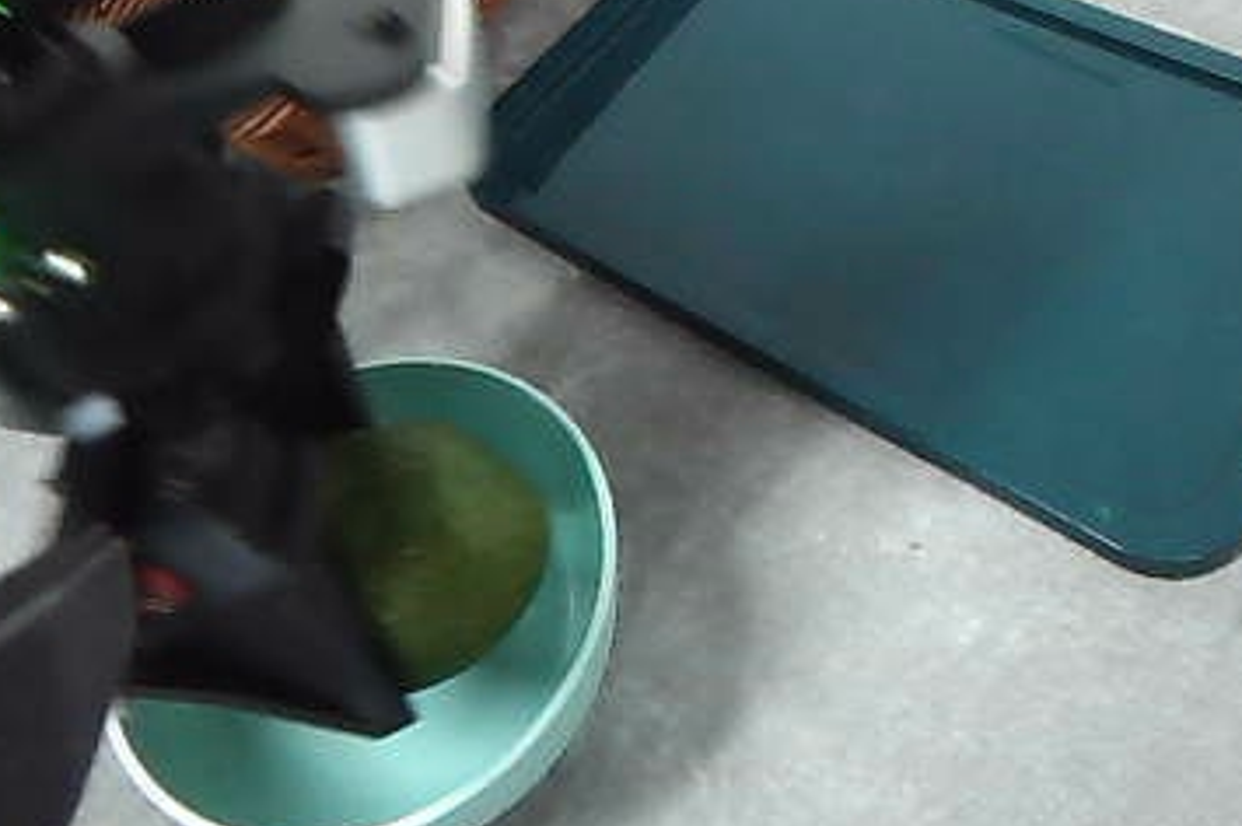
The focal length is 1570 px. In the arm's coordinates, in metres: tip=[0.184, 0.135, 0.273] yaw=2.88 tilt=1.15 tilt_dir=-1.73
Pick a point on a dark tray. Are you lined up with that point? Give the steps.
Dark tray: at (960, 222)
Going straight down, the gripper lands: below the picture
Offset right in the picture ~ 0.026 m
Offset up in the picture ~ 0.247 m
Picture right, in the arm's axes = (cos(yaw), sin(yaw)) = (cos(2.88), sin(2.88)) = (-0.966, 0.259)
Picture up, in the arm's axes = (-sin(yaw), cos(yaw)) = (-0.259, -0.966)
Move = offset right * picture right + offset up * picture up = 0.026 * (-0.966, 0.259) + 0.247 * (-0.259, -0.966) = (-0.089, -0.232) m
New position = tip + move = (0.184, 0.135) + (-0.089, -0.232) = (0.095, -0.097) m
Distance to move = sqrt((-0.089)**2 + (-0.232)**2) = 0.248 m
Lined up (within 0.02 m)? 0.248 >= 0.02, so no
